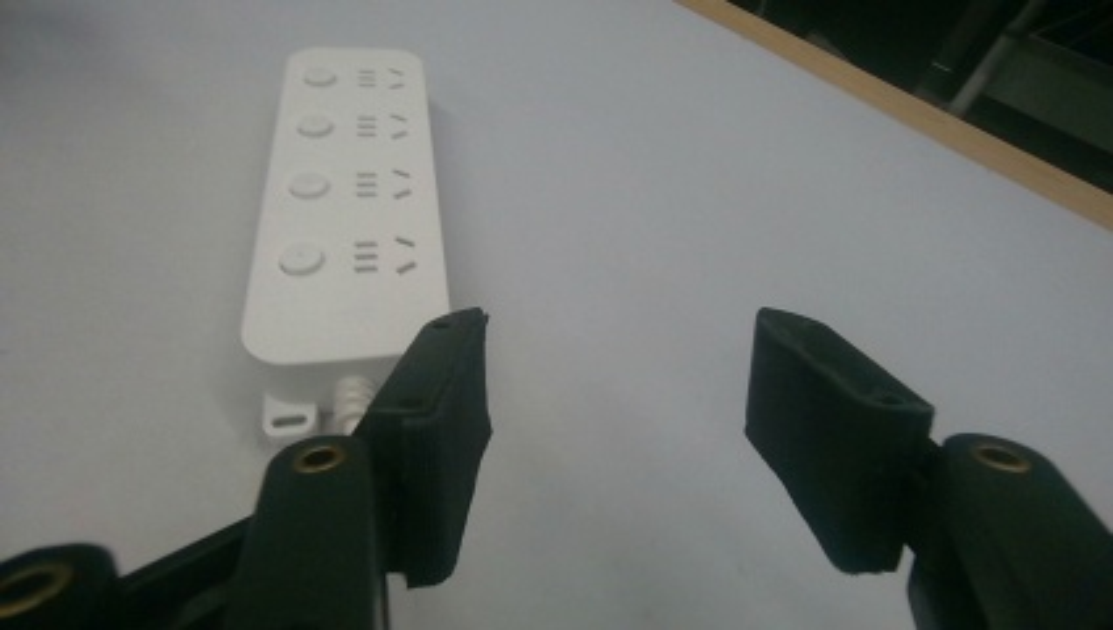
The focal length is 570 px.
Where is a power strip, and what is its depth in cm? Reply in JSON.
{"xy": [350, 279], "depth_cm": 20.2}
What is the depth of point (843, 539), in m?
0.076
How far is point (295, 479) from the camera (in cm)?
6.2
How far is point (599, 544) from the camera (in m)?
0.187
